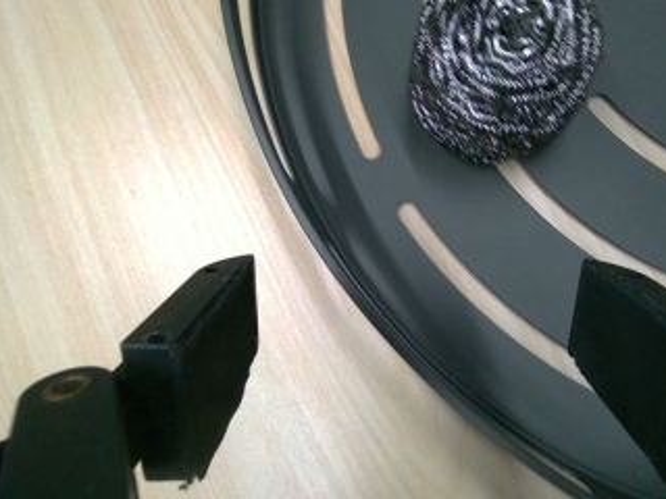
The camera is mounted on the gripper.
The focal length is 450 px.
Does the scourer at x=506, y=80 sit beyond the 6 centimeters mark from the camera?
Yep

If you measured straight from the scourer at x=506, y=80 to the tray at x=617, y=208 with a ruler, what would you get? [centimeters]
Approximately 6.7 centimeters.

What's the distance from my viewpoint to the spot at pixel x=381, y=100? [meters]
Depth: 0.175 meters.

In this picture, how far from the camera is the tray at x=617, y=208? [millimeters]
Depth: 154 millimeters.

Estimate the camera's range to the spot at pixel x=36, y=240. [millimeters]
197 millimeters or so.

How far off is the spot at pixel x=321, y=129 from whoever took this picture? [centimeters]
That's 17.7 centimeters.

